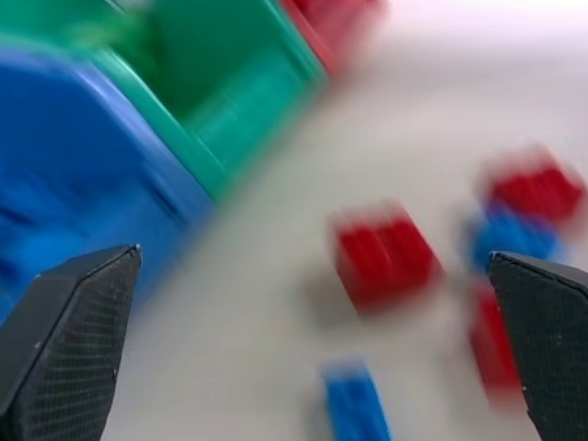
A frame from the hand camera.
Pixel <514, 244> lies at roughly 207 mm from the camera.
From where the picture was taken, pixel <376, 414> is about 161 mm away.
From where the picture was taken, pixel <337, 412> is about 163 mm away.
Relative to the camera, pixel <414, 280> sits at a depth of 198 mm.
Seen from the camera, pixel <134, 106> lies at a depth of 186 mm.
A string stretched from pixel <337, 412> to pixel <134, 106> would measure 127 mm.
